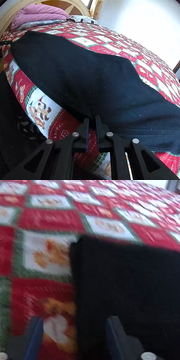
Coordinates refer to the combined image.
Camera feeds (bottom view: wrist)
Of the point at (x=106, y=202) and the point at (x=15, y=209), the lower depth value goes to the point at (x=15, y=209).
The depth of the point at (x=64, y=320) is 0.142 metres.
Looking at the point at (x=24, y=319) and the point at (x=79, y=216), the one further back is the point at (x=79, y=216).
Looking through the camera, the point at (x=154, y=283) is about 0.181 metres away.
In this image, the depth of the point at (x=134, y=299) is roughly 0.158 metres.
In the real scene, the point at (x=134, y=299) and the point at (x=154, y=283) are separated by 0.036 metres, point to point.
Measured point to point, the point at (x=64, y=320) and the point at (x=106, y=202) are 0.376 metres apart.
